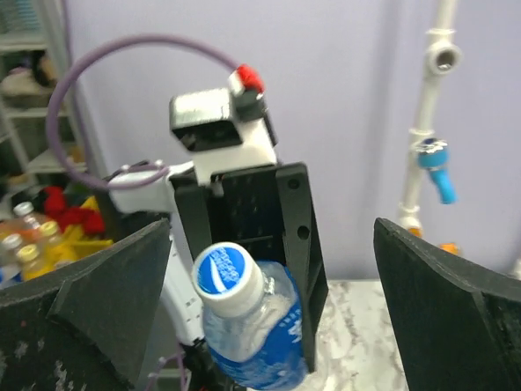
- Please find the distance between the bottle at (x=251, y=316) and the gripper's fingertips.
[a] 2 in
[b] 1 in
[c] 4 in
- a
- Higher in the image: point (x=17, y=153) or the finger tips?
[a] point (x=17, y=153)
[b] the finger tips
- a
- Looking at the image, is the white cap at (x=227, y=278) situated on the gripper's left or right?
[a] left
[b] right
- a
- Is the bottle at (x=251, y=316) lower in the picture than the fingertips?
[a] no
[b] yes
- b
